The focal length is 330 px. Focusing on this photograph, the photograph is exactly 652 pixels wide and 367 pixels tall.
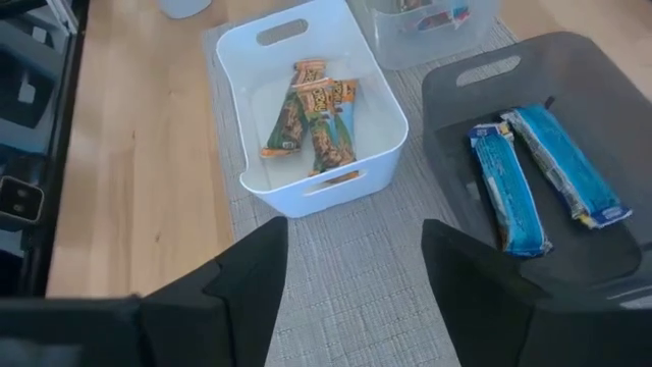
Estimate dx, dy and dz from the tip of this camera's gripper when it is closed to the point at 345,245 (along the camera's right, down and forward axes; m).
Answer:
(0.007, 0.040, 0.193)

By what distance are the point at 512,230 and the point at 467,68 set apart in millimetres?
140

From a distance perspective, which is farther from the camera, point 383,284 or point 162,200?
point 162,200

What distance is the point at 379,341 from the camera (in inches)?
10.37

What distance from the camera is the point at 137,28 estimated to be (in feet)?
1.65

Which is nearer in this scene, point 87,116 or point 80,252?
point 80,252

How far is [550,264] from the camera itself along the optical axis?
263 millimetres

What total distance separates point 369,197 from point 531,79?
18.6 cm

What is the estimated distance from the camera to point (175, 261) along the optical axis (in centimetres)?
32.3

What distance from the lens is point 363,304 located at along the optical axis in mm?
278

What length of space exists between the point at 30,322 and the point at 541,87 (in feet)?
1.23

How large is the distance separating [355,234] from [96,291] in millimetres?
262

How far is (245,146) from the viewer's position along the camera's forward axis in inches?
11.68

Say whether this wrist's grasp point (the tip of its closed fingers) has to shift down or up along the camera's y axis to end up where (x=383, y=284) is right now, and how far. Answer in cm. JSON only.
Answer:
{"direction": "down", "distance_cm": 7.0}

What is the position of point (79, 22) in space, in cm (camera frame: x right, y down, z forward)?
(-40.4, -25.9, 53.4)

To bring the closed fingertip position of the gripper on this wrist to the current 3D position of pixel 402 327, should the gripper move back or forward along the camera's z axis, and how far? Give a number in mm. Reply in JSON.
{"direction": "forward", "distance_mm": 156}

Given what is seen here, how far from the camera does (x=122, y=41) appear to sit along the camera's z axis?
0.49m

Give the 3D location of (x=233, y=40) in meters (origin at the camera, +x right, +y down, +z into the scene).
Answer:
(-0.096, -0.146, 0.340)

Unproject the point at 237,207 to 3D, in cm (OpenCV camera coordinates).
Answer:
(-9.1, 2.6, 33.8)

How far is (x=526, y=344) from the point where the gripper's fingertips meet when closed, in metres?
0.06

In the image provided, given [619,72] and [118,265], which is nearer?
[619,72]

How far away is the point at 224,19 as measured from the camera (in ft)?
1.56

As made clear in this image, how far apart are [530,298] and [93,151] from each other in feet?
1.58

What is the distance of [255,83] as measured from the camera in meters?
0.39

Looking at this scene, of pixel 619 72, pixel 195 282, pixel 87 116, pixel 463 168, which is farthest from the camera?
pixel 87 116

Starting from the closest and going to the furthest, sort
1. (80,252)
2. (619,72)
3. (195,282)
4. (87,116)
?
(195,282) < (619,72) < (80,252) < (87,116)

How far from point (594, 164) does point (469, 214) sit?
111mm
